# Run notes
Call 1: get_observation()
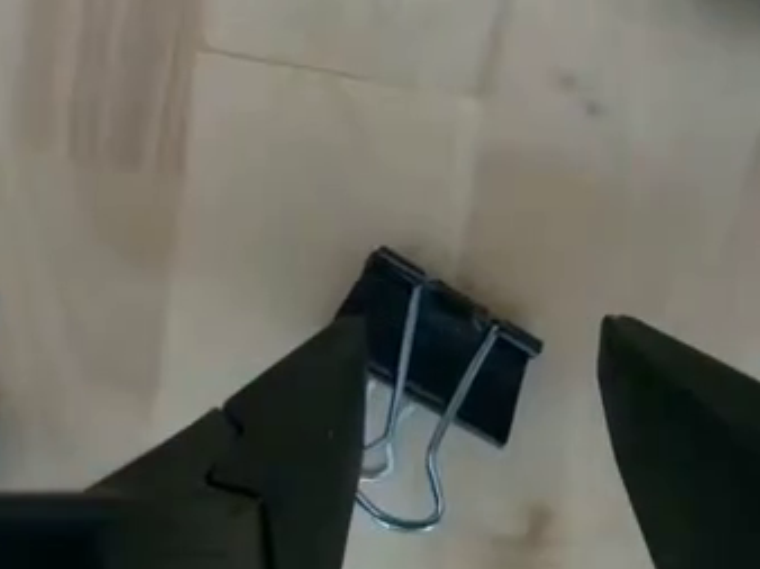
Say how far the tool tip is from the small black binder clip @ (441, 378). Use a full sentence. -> The small black binder clip @ (441, 378) is located 1.9 centimeters from the end effector's fingertips.
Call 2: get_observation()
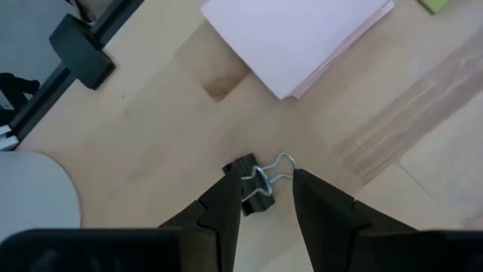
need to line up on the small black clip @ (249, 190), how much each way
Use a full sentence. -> You point straight at the small black clip @ (249, 190) after moving 0.7 centimeters to the left and 2.6 centimeters down.
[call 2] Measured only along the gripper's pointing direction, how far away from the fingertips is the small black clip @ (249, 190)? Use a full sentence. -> The approach-axis offset between the TCP and the small black clip @ (249, 190) is 3.0 centimeters.
